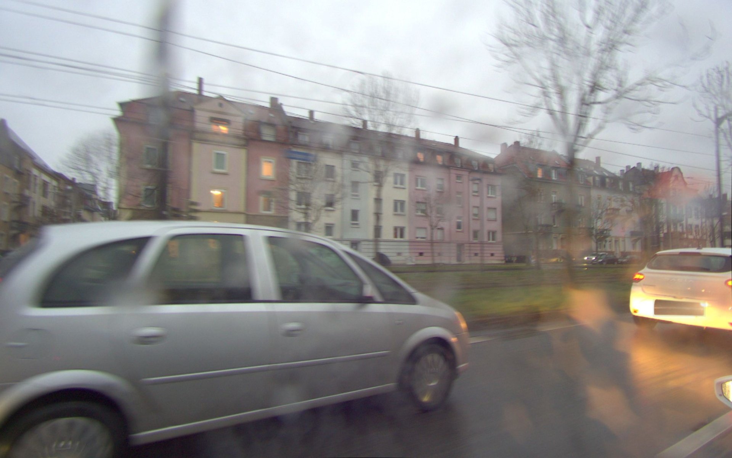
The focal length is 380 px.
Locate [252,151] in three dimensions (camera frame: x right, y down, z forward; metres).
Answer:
(-11.66, -7.74, 37.68)

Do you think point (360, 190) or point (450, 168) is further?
point (450, 168)

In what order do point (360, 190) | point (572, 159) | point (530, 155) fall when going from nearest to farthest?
point (572, 159)
point (530, 155)
point (360, 190)

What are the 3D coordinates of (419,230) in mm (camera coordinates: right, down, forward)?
(6262, -139, 46733)

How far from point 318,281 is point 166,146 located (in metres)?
3.90

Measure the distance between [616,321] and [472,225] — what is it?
148 feet

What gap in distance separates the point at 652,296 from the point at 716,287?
2.64 ft

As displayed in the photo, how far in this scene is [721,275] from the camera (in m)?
5.56

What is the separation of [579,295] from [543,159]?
61.9 feet

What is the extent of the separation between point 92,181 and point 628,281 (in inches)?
1114

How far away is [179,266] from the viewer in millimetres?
2496

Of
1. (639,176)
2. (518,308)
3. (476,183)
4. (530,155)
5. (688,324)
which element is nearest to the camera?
(688,324)

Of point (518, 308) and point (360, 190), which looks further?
point (360, 190)

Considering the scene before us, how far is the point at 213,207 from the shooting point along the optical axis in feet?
114

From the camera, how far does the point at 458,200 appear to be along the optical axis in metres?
50.2

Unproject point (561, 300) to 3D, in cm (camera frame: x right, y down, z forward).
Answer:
(451, 153, 877)

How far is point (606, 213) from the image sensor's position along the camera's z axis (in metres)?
63.8

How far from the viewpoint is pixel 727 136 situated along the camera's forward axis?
573 inches

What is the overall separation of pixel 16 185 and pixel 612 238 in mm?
93516

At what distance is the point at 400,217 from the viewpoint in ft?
149

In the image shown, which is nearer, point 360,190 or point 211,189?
point 211,189

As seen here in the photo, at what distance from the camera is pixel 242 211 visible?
118 feet

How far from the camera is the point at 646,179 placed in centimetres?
3162
